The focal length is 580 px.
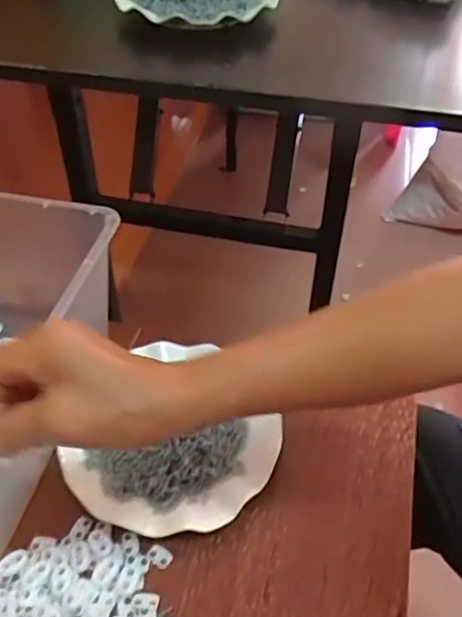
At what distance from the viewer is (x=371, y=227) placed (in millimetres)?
1849

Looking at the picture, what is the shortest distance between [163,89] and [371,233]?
1.42m

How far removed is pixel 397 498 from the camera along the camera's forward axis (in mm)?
486

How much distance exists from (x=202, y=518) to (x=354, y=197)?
1468mm

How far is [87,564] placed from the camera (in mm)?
435

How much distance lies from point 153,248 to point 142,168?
701mm

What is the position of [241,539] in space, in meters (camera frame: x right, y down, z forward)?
(0.008, 0.183, 0.456)

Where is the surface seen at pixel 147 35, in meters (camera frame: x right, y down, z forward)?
(-0.089, -0.294, 0.631)

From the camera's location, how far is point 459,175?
148.4cm

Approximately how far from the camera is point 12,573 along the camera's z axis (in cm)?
43.0

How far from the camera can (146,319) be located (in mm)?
1692

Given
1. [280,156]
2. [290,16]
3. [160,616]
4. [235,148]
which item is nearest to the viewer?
[160,616]

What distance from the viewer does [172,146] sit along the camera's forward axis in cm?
182.5

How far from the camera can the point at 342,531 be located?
0.46 m

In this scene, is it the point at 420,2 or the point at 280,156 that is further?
the point at 280,156

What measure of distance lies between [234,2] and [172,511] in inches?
21.12

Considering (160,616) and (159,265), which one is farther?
(159,265)

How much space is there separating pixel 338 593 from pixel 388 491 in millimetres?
99

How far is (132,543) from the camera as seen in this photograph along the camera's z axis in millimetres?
448

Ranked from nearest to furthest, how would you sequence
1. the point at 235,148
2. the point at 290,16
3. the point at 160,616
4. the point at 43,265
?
the point at 160,616 < the point at 43,265 < the point at 290,16 < the point at 235,148

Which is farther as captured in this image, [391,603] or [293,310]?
[293,310]

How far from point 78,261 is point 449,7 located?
1.812ft

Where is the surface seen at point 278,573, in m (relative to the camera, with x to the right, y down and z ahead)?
(0.036, 0.201, 0.437)
